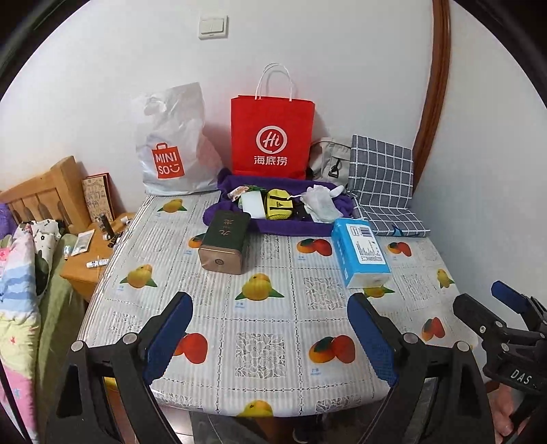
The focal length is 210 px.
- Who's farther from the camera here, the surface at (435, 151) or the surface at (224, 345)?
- the surface at (435, 151)
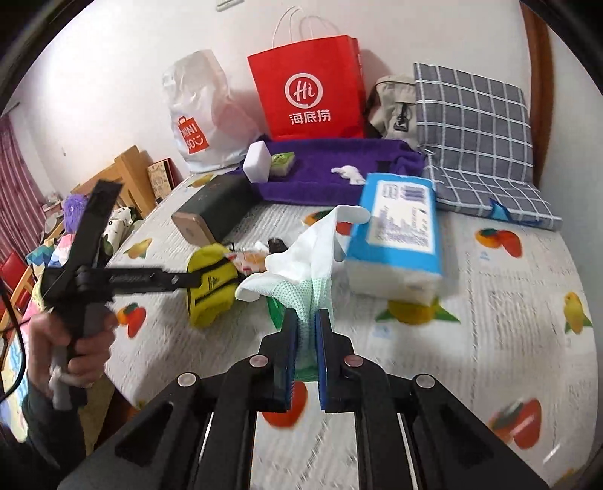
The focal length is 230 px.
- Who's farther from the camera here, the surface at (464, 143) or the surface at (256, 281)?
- the surface at (464, 143)
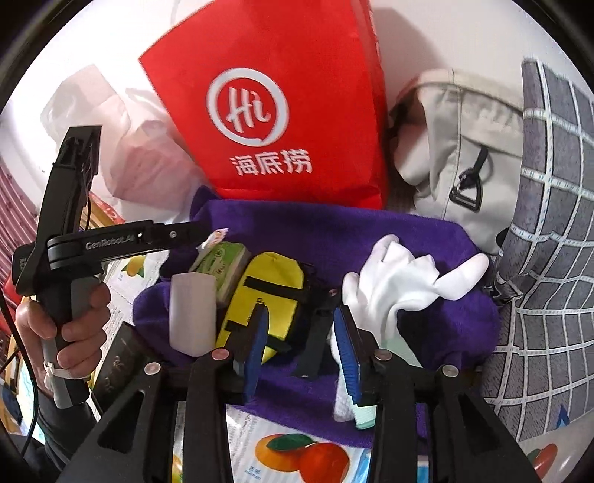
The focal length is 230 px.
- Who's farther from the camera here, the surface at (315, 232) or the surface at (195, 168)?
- the surface at (195, 168)
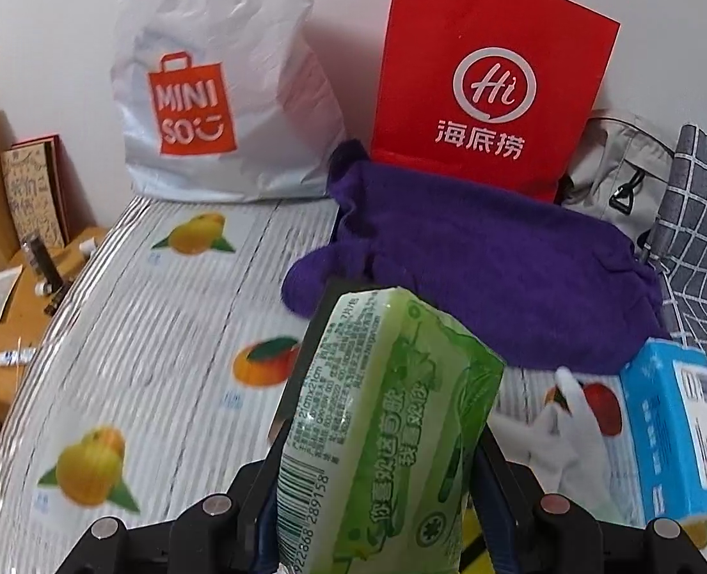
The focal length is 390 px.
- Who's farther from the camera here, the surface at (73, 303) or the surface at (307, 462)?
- the surface at (73, 303)
